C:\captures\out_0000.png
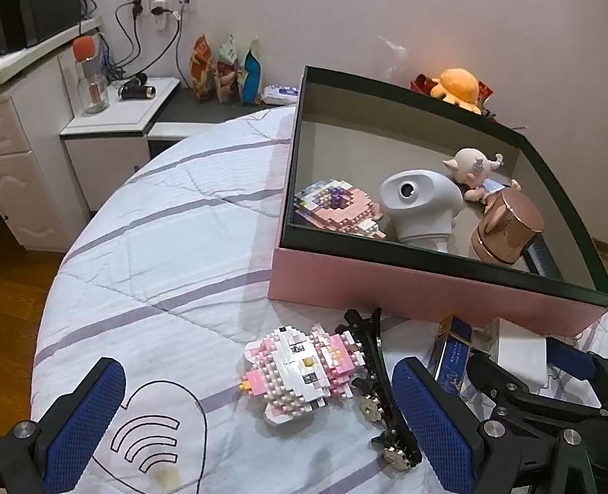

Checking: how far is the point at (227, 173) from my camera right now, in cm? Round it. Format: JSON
{"answer_cm": 25}

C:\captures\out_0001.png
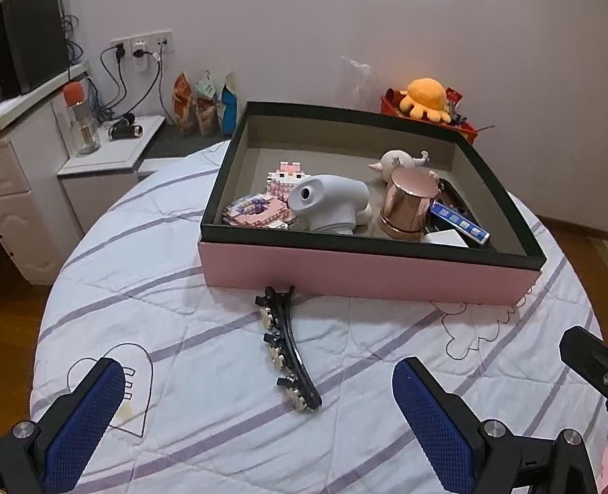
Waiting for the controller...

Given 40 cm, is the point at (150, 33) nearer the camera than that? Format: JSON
{"answer": false}

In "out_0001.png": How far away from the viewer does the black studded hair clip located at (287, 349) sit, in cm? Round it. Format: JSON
{"answer_cm": 20}

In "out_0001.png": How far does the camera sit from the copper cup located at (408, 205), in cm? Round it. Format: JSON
{"answer_cm": 27}

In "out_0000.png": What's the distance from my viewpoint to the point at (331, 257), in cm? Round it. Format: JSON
{"answer_cm": 16}

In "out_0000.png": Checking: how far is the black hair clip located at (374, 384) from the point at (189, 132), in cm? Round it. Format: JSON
{"answer_cm": 88}

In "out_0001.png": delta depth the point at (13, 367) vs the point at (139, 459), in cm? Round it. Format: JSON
{"answer_cm": 62}

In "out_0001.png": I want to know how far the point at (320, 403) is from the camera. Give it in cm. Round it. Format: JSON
{"answer_cm": 18}

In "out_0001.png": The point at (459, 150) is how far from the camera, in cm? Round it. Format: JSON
{"answer_cm": 38}

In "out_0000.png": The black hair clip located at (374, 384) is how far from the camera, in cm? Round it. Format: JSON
{"answer_cm": 15}

